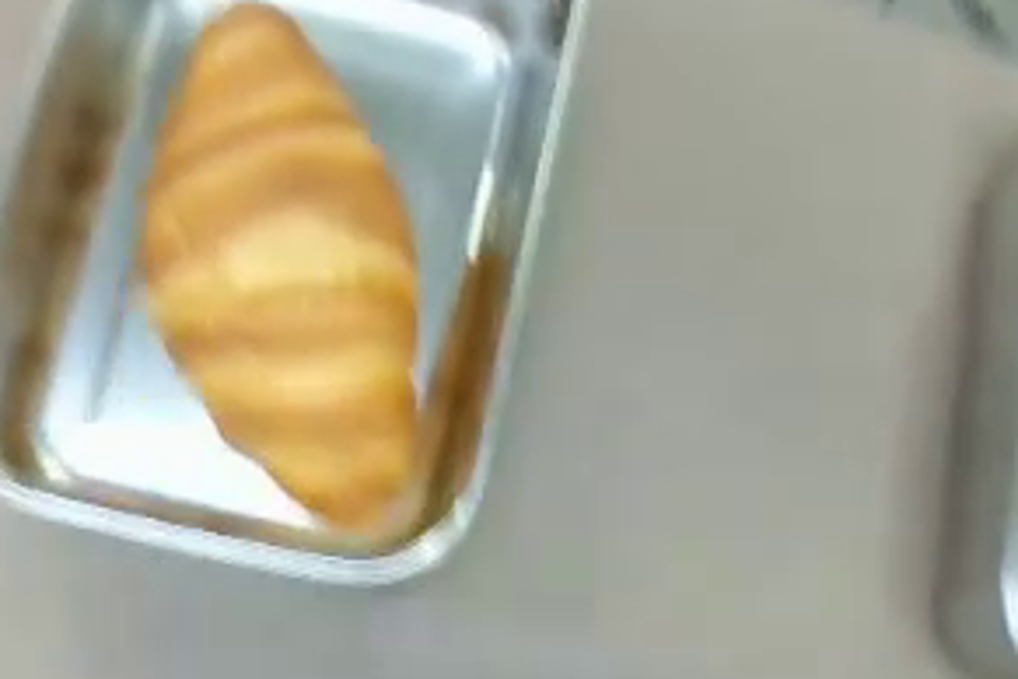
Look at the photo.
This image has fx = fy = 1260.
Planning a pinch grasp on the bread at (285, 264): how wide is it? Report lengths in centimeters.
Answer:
6.9
